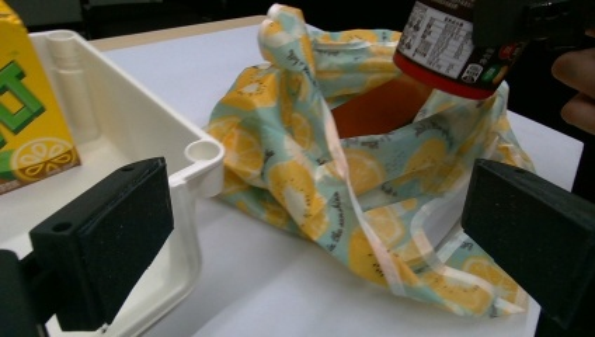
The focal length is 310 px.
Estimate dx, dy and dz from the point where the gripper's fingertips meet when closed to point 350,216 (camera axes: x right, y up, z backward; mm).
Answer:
(21, -26, -66)

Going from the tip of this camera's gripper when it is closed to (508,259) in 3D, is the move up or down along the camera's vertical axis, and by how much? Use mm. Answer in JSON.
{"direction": "down", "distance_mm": 21}

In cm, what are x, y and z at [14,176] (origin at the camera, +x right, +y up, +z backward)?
(-19.1, -0.5, -20.5)

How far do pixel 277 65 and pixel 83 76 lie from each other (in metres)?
0.154

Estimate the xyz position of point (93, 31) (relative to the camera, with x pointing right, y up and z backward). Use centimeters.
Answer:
(-61.5, 41.4, -91.0)

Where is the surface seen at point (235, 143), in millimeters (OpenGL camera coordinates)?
(-44, 18, -217)

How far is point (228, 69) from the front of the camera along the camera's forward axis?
1.309ft

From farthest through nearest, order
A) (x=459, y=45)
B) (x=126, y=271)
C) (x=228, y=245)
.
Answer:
1. (x=228, y=245)
2. (x=459, y=45)
3. (x=126, y=271)

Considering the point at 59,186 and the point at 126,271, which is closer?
the point at 126,271

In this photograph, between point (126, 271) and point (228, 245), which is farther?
point (228, 245)

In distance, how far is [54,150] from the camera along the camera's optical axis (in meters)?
0.214

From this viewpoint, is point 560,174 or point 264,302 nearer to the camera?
point 264,302

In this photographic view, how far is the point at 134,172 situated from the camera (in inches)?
2.89

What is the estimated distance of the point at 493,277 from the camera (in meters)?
0.213

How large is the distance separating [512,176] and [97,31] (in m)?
1.168

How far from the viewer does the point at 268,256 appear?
204mm

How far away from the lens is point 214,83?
365 millimetres

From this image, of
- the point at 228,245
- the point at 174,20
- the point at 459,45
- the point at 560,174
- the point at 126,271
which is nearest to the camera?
the point at 126,271

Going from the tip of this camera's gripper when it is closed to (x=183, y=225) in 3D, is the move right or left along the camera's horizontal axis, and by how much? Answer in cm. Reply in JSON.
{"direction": "left", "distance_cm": 6.4}

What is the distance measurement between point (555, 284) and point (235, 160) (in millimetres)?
183

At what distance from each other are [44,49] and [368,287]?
0.285 metres

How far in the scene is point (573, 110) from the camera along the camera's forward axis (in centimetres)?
19.5

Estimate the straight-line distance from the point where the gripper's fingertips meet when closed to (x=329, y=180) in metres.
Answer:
0.075

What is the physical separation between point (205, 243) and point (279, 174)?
0.073 m

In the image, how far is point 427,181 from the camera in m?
0.246

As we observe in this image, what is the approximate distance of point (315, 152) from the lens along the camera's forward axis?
0.650 feet

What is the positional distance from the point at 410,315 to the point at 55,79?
308 mm
